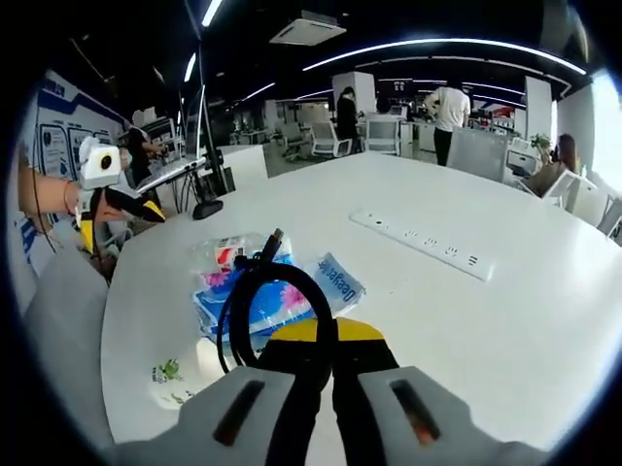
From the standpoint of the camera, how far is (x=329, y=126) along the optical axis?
2.843m

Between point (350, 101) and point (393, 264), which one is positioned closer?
point (393, 264)

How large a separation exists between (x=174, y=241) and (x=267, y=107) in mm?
5829

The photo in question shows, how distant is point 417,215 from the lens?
0.416 metres

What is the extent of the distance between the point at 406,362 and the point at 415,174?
0.653 meters

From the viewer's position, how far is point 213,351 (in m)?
0.157

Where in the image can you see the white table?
[505, 319]

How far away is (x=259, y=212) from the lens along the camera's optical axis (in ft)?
1.665

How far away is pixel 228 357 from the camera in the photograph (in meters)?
0.177

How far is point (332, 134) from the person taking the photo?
286.9cm

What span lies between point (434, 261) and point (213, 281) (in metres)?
0.330

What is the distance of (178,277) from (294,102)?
605.7cm

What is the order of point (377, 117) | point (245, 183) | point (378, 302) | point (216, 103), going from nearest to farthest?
point (378, 302) → point (245, 183) → point (377, 117) → point (216, 103)

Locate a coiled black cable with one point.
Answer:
[255,302]

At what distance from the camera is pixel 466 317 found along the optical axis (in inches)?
7.41

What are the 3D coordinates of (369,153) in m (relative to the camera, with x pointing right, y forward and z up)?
(0.252, 1.014, 0.379)

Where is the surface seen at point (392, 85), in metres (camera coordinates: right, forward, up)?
(1.181, 2.714, 2.356)

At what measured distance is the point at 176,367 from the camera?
156 millimetres

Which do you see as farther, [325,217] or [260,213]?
[260,213]
